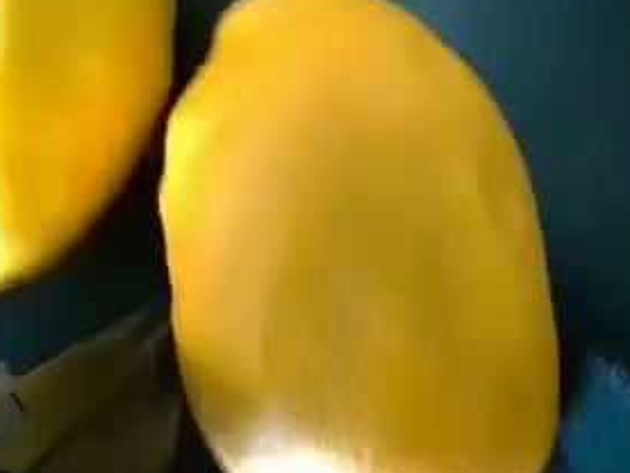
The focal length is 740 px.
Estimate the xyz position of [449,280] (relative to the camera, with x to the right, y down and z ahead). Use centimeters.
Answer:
(1.5, 0.5, 8.4)

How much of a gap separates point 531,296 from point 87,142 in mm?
60

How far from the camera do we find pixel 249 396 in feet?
0.279

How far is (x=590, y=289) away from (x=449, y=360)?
4.8cm

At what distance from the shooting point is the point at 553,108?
0.121 m

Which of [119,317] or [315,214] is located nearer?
[315,214]

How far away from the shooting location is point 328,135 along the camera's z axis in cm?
8.3

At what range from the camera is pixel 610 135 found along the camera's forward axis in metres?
0.120

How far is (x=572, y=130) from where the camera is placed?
0.395 feet

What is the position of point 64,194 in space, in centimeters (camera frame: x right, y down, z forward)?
(-3.3, -0.6, 9.7)

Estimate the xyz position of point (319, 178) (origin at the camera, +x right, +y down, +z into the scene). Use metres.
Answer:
(0.000, -0.007, 0.082)

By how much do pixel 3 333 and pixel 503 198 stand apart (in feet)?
0.302

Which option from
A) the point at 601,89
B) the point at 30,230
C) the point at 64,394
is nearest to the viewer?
the point at 64,394

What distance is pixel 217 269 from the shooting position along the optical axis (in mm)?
85

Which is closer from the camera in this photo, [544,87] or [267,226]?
[267,226]

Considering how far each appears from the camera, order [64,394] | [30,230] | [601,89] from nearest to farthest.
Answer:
[64,394] → [30,230] → [601,89]

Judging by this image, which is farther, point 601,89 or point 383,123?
point 601,89

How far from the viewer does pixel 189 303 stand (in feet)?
0.285

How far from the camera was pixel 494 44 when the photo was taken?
121 millimetres

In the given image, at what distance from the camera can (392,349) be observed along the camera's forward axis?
0.273 feet
